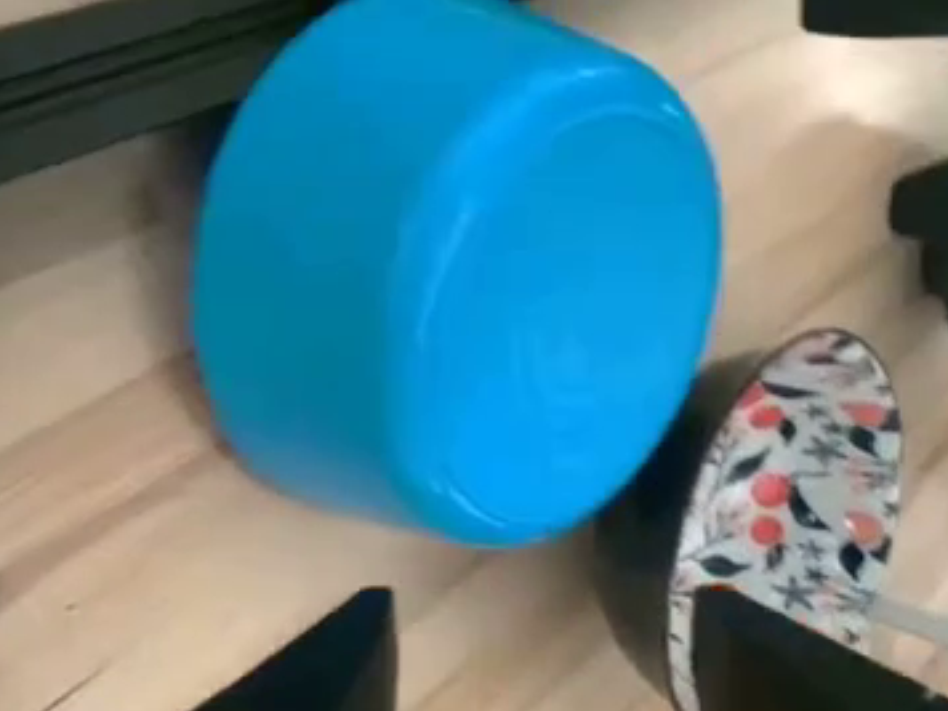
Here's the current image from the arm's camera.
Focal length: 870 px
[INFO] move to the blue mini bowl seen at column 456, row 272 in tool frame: left 0.013m, up 0.040m and forward 0.042m
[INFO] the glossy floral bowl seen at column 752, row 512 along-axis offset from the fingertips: 0.164m
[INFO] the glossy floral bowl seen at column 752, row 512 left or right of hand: right
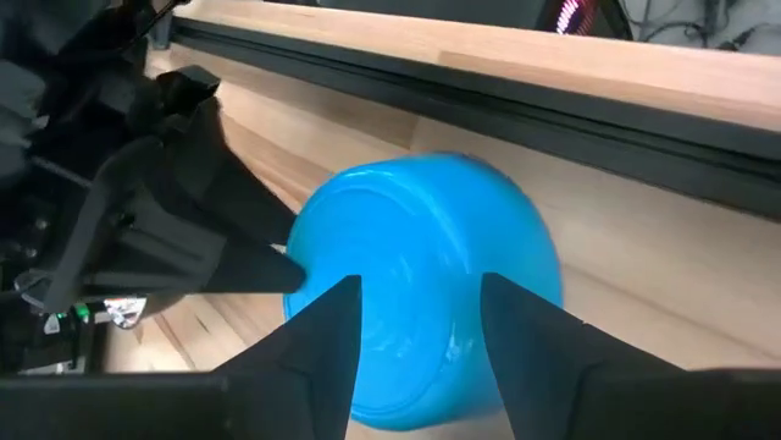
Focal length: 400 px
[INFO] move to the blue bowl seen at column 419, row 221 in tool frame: left 0.000m, up 0.011m and forward 0.023m
